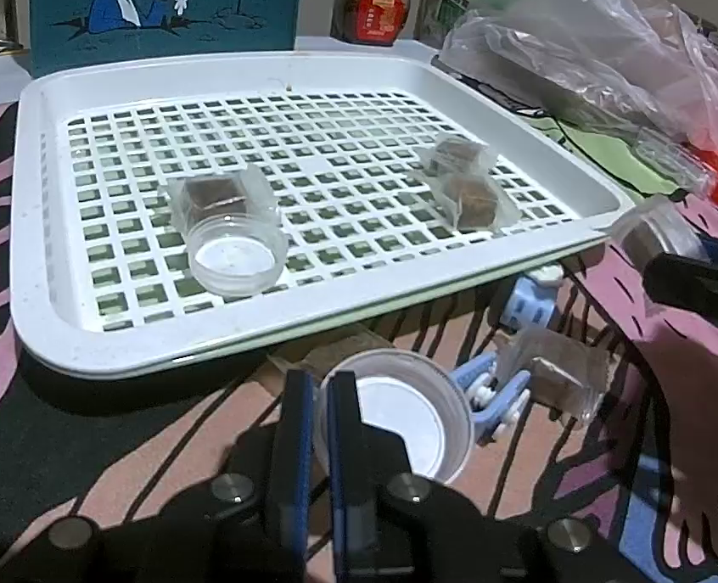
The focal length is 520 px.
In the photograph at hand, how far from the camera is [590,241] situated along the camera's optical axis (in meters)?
0.24

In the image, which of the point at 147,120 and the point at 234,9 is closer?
the point at 147,120

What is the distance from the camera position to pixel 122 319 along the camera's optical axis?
0.18 m

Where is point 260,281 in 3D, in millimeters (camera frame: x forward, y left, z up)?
(198, 38, 4)

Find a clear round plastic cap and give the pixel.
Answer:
[404,421]

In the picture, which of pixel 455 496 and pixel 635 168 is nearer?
pixel 455 496

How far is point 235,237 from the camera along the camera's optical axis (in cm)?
22.2

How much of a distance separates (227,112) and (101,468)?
0.25 m

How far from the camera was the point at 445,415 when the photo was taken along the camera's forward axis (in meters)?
0.14

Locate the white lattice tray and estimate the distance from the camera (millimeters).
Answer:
(32, 220), 174 millimeters

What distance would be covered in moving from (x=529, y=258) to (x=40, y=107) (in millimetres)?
278

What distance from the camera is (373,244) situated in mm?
245

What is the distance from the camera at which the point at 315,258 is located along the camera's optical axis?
22.8cm

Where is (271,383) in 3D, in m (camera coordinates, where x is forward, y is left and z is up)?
(0.189, 0.032, -0.034)

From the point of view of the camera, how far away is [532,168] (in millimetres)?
336

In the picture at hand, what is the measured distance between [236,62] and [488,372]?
0.28 meters

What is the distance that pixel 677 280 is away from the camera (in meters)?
0.16

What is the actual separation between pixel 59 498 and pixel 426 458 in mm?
112
